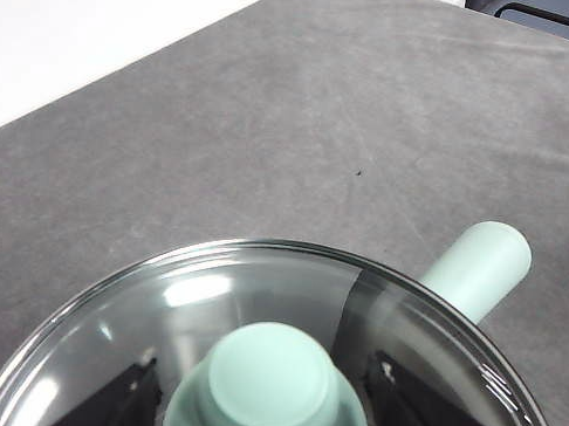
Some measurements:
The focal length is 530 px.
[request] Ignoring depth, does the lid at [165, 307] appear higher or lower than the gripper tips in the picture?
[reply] The lid at [165, 307] is higher in the picture.
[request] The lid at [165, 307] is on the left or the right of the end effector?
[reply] Left, as far as I can tell.
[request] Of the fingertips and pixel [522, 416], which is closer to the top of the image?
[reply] The fingertips are nearer the top of the image than pixel [522, 416].
